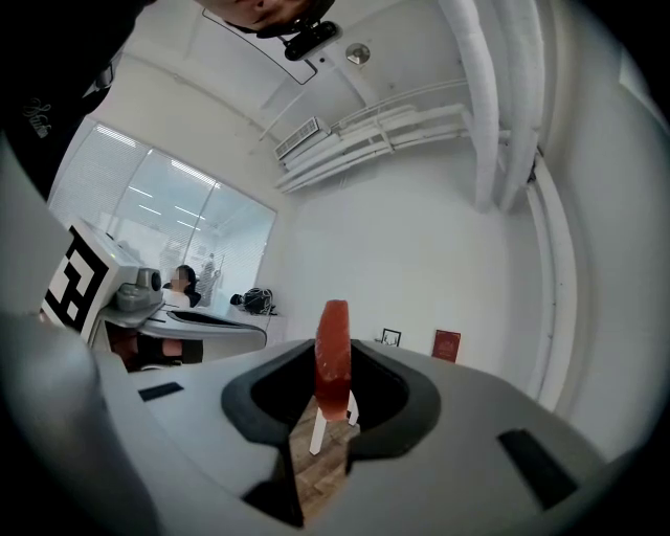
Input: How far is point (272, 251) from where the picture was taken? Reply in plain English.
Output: Relative to the camera, point (272, 251) sits at a depth of 8.3 ft.
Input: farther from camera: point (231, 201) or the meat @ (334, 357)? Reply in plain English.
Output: Of point (231, 201) and the meat @ (334, 357), the camera is farther from point (231, 201).
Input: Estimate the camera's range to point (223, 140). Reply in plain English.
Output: Measured from the camera, point (223, 140) is 5.6 ft away.
